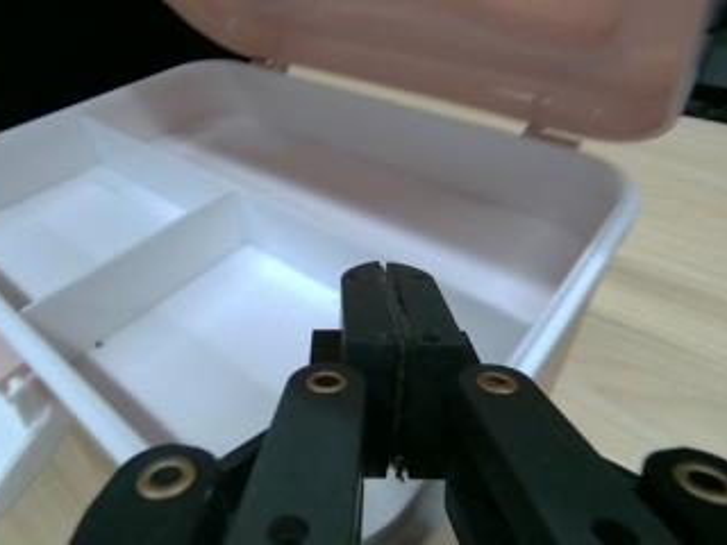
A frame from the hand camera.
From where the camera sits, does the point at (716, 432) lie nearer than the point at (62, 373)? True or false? false
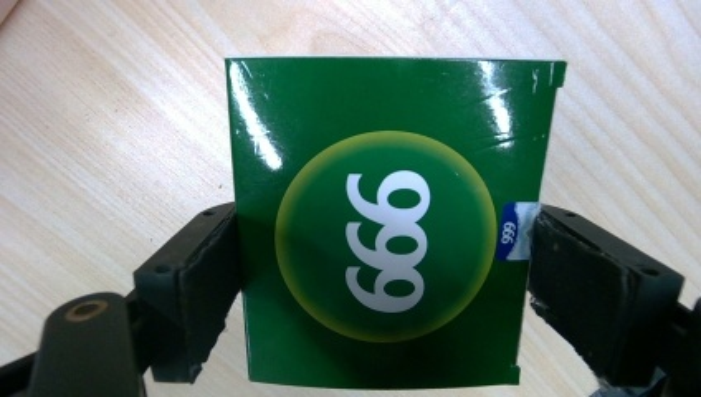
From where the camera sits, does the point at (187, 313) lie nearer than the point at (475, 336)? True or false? true
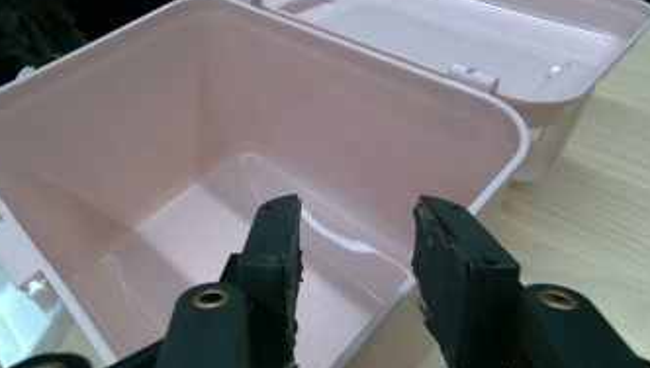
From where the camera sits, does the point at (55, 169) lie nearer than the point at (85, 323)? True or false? false
